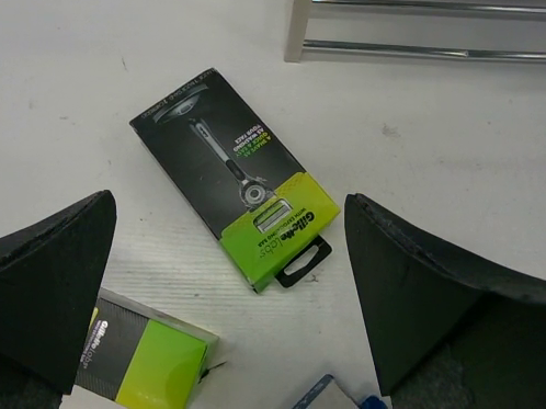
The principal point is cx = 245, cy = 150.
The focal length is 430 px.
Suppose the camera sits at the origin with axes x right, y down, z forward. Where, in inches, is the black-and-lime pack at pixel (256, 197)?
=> (0.4, 1.6, 14.4)
